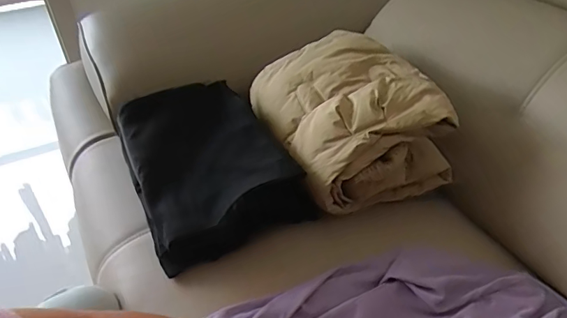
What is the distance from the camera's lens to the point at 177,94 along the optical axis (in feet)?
2.24

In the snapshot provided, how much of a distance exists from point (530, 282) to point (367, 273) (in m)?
0.21

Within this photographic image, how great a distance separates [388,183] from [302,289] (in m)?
0.20

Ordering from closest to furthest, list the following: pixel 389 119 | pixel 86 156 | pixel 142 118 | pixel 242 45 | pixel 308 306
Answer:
pixel 308 306
pixel 389 119
pixel 142 118
pixel 86 156
pixel 242 45

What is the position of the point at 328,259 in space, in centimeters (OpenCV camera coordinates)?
(6.5, 14.6, 65.9)

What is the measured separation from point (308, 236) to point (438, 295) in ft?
0.62

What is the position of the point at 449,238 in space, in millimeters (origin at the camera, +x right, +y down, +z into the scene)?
(253, 121, 692)

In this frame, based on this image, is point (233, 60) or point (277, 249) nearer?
point (277, 249)

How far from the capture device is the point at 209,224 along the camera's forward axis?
1.817 ft

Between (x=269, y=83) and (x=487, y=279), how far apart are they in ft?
1.44

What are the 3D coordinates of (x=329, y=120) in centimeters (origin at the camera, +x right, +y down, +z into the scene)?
(6.3, -5.2, 62.4)

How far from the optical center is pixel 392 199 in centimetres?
69.5

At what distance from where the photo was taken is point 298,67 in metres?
0.74

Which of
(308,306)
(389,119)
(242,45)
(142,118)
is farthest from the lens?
(242,45)

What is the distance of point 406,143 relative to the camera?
61.0 cm

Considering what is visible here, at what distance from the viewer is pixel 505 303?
0.54 metres

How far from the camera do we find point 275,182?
1.873 feet

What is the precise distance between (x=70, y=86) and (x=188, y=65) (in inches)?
13.78

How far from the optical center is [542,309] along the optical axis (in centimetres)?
53.6

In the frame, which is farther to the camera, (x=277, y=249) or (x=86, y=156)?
(x=86, y=156)

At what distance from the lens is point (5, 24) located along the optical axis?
189.1 cm

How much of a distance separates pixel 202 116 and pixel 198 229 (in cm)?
19.4
